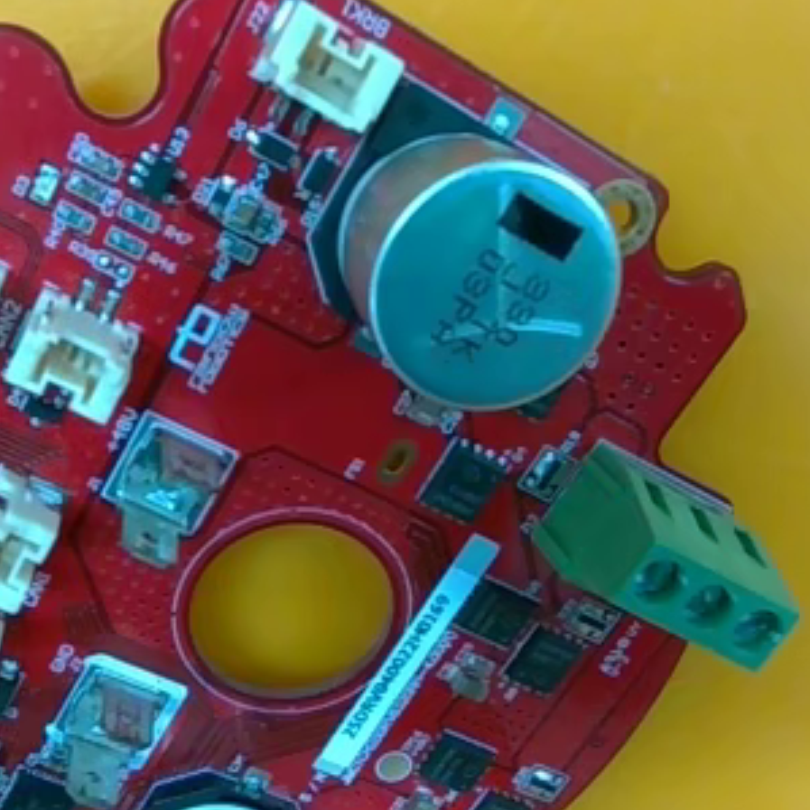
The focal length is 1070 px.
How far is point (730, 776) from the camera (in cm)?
10.8
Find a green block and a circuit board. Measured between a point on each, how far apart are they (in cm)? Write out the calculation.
Green block: at (670, 559), depth ~ 7.9 cm
Circuit board: at (209, 505), depth ~ 8.8 cm
Offset across the image ~ 3.5 cm
Depth offset = 8.8 - 7.9 = 0.9 cm
Distance = sqrt(offset across the image**2 + depth offset**2) = sqrt(3.5**2 + 0.9**2) = 3.6 cm
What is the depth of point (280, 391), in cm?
8.5
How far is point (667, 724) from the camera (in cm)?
10.6
